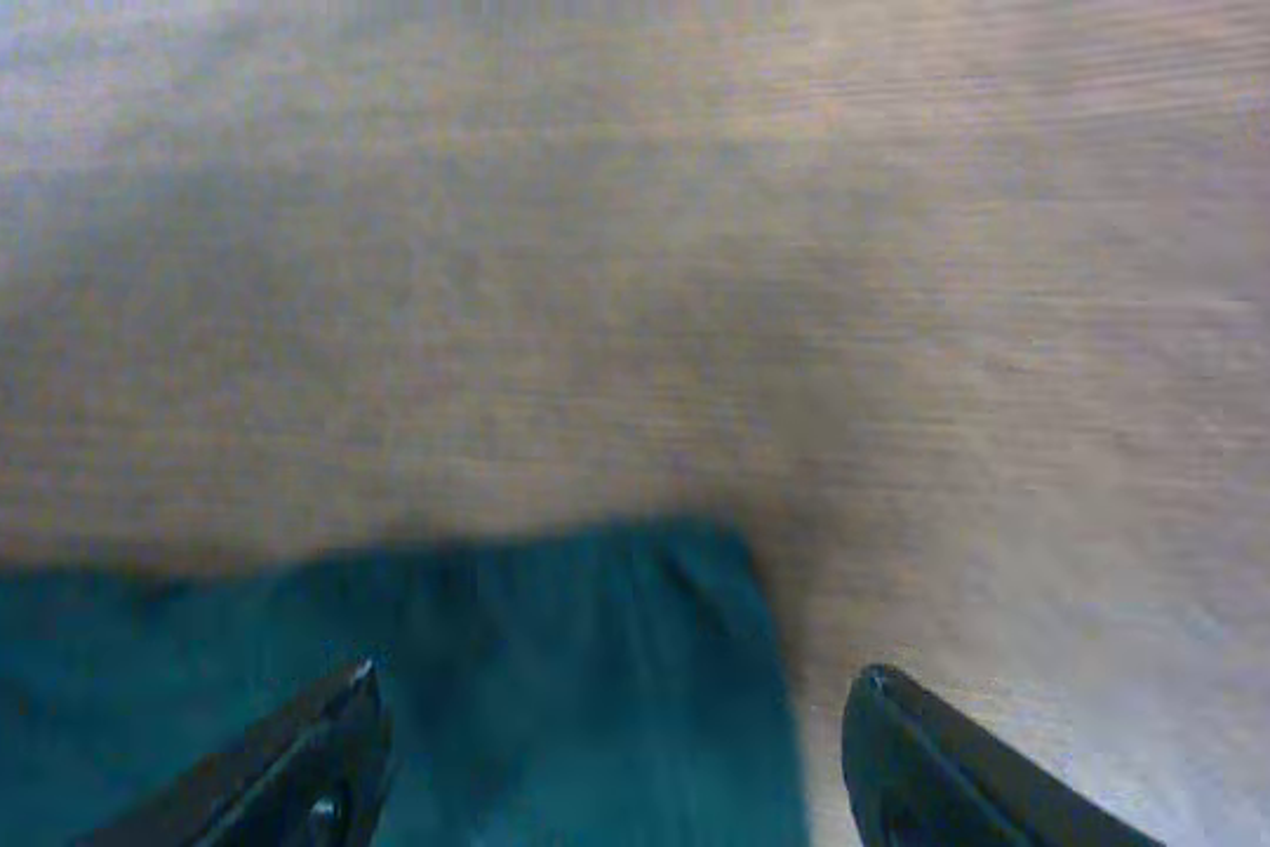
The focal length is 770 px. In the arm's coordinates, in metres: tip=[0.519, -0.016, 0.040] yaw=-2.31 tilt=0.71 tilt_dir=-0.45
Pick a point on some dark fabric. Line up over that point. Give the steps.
Dark fabric: at (577, 650)
Going straight down, the gripper lands at: (673, 676)
Error right in the picture ~ -0.018 m
Error up in the picture ~ 0.004 m
Picture right, in the arm's axes = (cos(yaw), sin(yaw)) = (cos(-2.31), sin(-2.31)) = (-0.674, -0.739)
Picture up, in the arm's axes = (-sin(yaw), cos(yaw)) = (0.739, -0.674)
Move = error right * picture right + error up * picture up = -0.018 * (-0.674, -0.739) + 0.004 * (0.739, -0.674) = (0.015, 0.011) m
Target = tip + move = (0.519, -0.016) + (0.015, 0.011) = (0.534, -0.005) m
Length of the move = sqrt(0.015**2 + 0.011**2) = 0.019 m
Lined up already (within 0.02 m)? 0.019 < 0.02, so yes
